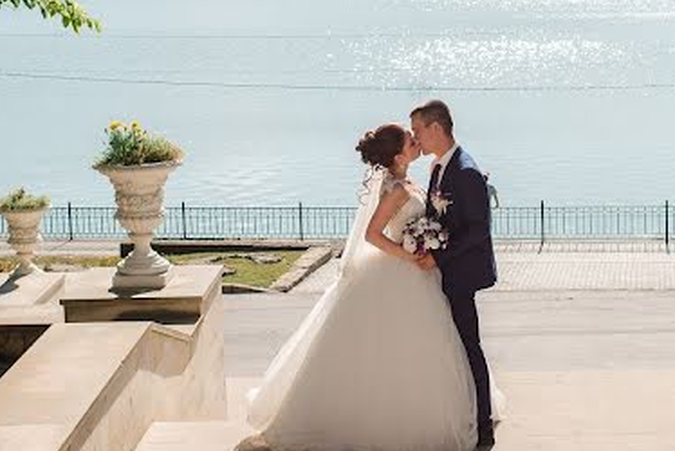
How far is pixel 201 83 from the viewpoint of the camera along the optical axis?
6932cm

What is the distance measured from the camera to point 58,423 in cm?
772

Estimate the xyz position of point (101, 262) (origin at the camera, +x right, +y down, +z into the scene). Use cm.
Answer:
(-452, 70, 2836)

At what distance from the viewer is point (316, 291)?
24675 millimetres

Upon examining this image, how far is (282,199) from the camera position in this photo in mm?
42911

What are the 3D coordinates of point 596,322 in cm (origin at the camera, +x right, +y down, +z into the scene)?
(381, 142, 2122)

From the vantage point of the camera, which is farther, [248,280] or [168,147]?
[248,280]

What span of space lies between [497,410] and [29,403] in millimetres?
2919

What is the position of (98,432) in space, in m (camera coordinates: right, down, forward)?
(-1.32, 1.14, 8.24)

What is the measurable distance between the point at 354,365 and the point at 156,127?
50113 mm

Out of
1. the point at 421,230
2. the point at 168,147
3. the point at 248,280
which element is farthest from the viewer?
the point at 248,280

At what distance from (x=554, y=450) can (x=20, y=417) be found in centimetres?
308

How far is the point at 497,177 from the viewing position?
150 feet

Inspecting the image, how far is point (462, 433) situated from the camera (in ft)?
27.5

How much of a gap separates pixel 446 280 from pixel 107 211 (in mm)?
33415

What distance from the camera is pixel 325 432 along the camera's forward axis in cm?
836

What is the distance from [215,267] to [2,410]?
4016 millimetres

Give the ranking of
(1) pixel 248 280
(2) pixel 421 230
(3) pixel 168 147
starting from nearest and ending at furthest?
(2) pixel 421 230, (3) pixel 168 147, (1) pixel 248 280

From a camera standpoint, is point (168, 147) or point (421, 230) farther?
point (168, 147)

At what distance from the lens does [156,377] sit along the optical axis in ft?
32.4

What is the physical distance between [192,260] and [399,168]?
19905 millimetres

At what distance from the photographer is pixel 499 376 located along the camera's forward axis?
437 inches
